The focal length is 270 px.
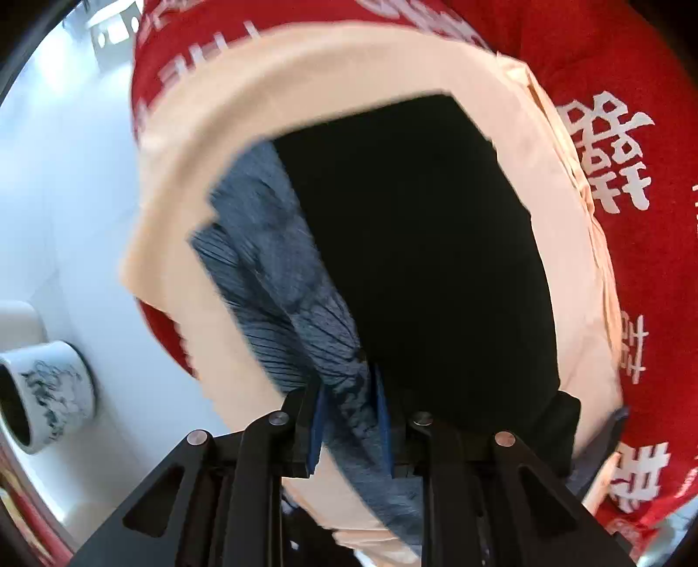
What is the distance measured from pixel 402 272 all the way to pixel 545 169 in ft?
0.914

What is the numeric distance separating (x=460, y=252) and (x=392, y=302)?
4.9 centimetres

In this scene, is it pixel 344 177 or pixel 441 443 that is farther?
pixel 344 177

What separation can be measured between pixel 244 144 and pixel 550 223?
0.994ft

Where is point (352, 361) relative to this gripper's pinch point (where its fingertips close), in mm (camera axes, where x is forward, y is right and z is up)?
(-22, 1, 8)

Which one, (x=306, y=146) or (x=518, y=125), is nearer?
(x=306, y=146)

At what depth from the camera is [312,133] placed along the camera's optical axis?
4.98 inches

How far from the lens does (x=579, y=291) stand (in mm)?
253

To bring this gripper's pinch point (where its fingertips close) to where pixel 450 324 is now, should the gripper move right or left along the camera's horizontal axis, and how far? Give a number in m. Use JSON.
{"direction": "right", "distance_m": 0.057}

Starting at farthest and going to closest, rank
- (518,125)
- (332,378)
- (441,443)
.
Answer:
(518,125) > (332,378) > (441,443)

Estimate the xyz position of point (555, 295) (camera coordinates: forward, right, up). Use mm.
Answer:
(227, 217, 0)

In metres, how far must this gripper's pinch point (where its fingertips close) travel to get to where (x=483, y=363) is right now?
0.085

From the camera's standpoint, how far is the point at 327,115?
145 mm

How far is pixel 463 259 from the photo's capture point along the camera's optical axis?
14.2 centimetres

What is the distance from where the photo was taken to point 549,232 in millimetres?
230

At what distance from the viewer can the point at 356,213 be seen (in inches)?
5.16

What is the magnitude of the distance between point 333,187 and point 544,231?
235mm

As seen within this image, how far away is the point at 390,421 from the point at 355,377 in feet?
0.106

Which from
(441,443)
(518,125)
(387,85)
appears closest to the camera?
(441,443)

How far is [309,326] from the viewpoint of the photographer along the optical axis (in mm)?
106

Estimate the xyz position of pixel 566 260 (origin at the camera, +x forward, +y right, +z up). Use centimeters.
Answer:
(24.3, 25.7, 4.3)

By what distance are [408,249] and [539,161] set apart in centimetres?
26.5

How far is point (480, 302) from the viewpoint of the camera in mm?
148

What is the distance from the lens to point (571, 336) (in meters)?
0.240

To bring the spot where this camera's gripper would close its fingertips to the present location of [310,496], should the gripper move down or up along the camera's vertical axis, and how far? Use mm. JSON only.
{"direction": "down", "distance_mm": 118}

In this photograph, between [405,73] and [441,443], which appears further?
[405,73]

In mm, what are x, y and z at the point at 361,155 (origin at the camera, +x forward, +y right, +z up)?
(129, 6, 75)
